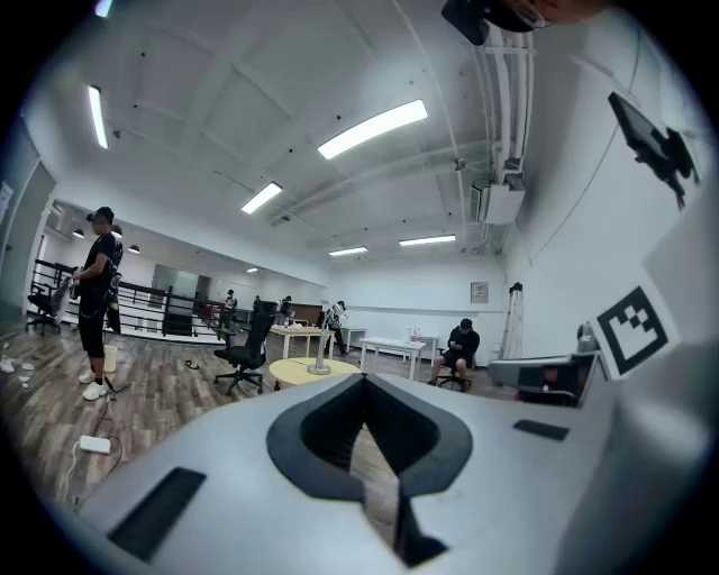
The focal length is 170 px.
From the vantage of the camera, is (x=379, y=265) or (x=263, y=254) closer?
(x=263, y=254)

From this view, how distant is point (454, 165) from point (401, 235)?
8.786ft

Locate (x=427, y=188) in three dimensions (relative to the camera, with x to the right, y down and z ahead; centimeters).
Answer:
(118.4, -186.2, 274.9)

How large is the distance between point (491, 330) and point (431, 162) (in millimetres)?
3967

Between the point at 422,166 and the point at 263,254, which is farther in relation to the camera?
the point at 263,254

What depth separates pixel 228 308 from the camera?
5099 millimetres

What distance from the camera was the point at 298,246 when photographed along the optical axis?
5.22 meters

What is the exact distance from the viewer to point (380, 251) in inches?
203.60

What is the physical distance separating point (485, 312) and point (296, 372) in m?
4.49

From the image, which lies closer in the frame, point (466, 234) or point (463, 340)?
point (463, 340)

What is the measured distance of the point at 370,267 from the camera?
5712mm

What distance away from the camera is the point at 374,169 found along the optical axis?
245.0cm

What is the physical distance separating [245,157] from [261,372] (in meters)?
3.90

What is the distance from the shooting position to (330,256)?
618.9 cm

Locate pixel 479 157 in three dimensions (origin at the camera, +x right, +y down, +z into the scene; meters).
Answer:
(1.691, -1.918, 1.814)

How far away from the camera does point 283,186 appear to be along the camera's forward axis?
10.362 ft

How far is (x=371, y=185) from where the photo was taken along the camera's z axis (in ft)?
9.06

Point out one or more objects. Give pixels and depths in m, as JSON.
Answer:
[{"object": "lamp", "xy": [319, 355], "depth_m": 1.015}]
